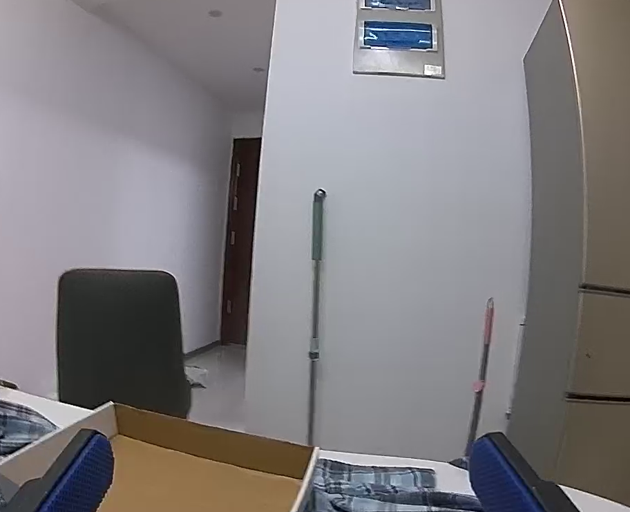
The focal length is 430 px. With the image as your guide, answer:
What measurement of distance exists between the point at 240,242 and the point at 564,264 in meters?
3.723

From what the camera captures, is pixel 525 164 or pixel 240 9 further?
pixel 240 9

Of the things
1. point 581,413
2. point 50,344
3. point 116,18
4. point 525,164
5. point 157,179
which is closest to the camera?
point 581,413

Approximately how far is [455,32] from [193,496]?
1.643 meters

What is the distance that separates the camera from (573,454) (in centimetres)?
81.0

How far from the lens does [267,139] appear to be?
1.523m

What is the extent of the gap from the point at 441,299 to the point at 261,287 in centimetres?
63.1

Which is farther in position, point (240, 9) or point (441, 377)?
point (240, 9)

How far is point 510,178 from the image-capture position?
52.91 inches

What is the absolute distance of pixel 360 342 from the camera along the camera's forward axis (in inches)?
56.26

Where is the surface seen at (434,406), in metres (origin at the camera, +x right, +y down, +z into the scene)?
(0.424, 0.511, 1.368)

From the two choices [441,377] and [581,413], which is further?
[441,377]

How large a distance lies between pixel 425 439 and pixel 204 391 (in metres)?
1.971

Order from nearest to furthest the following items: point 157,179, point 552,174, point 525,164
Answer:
point 552,174, point 525,164, point 157,179

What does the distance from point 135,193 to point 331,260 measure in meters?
1.960

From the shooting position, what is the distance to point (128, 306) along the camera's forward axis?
3.502 ft

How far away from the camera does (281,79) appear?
4.988ft

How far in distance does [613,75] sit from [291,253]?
1175mm

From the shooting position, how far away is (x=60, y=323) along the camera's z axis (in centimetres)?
101.9

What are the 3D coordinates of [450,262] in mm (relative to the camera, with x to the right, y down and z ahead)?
(454, 16, 1380)

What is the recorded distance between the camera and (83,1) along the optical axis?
1.931 metres

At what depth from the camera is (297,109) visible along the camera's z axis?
150.7 cm

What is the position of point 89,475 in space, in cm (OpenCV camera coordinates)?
(-5.7, 5.4, 8.5)
